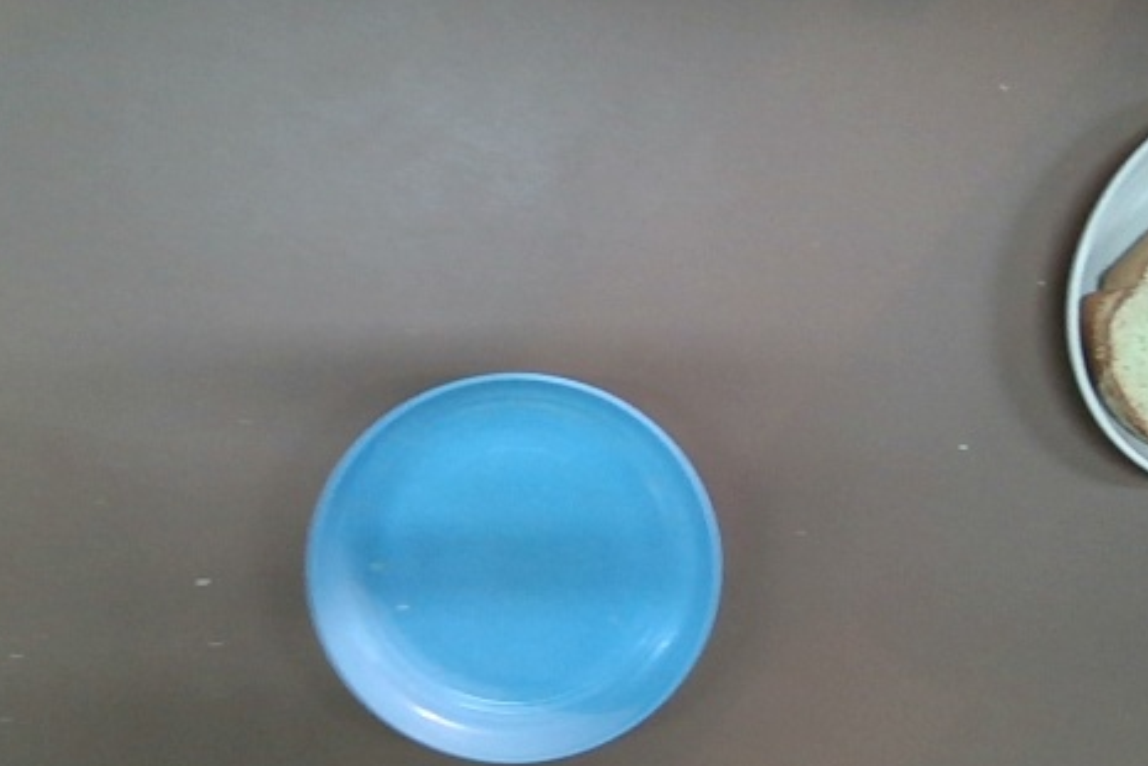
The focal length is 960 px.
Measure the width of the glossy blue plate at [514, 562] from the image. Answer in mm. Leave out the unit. 200
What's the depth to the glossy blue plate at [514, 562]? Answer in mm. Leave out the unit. 478
